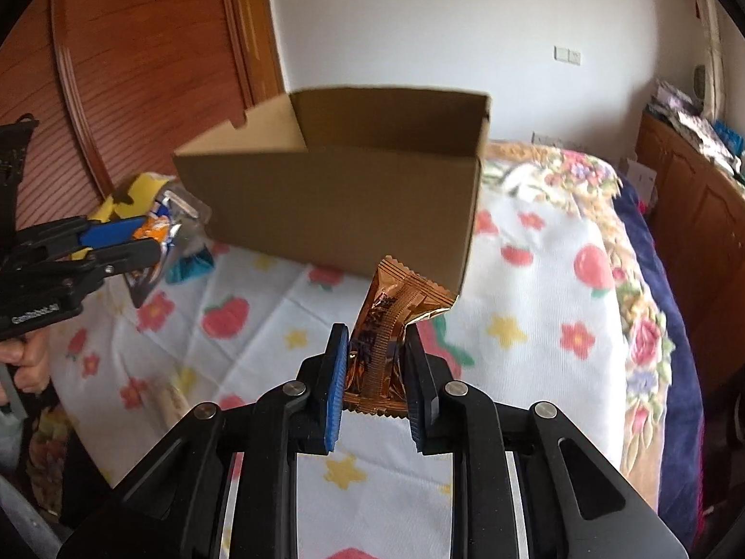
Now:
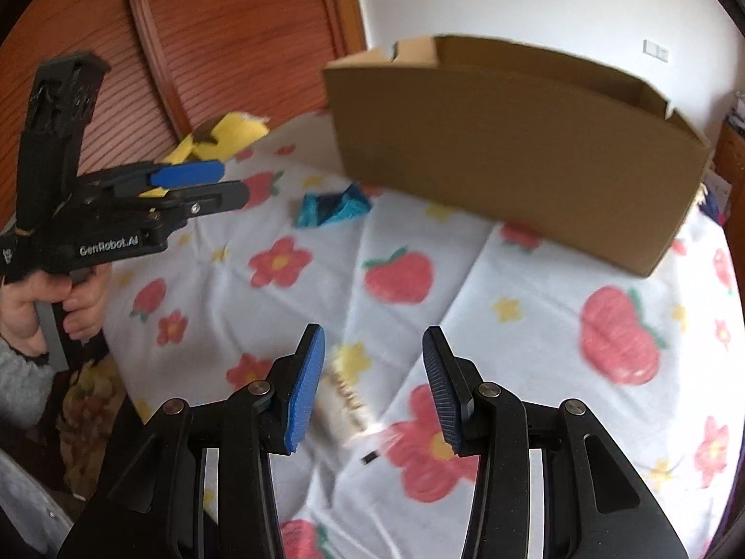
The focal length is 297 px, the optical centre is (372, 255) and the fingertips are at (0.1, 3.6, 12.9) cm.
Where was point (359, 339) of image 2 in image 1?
[192, 366]
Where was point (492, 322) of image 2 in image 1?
[282, 349]
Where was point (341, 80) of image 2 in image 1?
[188, 164]
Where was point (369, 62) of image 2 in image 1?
[211, 145]
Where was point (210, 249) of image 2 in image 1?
[114, 303]
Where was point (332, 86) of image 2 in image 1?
[181, 169]
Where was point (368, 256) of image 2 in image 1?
[207, 304]
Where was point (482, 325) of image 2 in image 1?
[274, 353]
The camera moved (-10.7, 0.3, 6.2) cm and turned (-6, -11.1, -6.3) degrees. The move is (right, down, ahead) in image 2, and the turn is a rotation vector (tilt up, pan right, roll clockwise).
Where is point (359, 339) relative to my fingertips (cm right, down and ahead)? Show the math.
In image 1: (192, 366)
Lens distortion: too large to triangulate
Estimated depth ≈ 17.5 cm
Right of the camera ≈ -0.8 cm
Down from the camera ≈ 5.1 cm
From the fingertips = (right, down, depth) - fingertips = (-0.8, 5.1, 17.5) - (0.1, 3.6, 12.9) = (-0.9, 1.5, 4.6) cm
Is that point where the fingertips would close? no
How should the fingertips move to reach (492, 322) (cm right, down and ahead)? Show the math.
In image 1: (282, 349)
Lens distortion: too large to triangulate
Estimated depth ≈ 17.0 cm
Right of the camera ≈ 7.4 cm
Down from the camera ≈ 4.1 cm
From the fingertips = (right, down, depth) - fingertips = (7.4, 4.1, 17.0) - (0.1, 3.6, 12.9) = (7.3, 0.5, 4.1) cm
Is that point where the fingertips would close? no
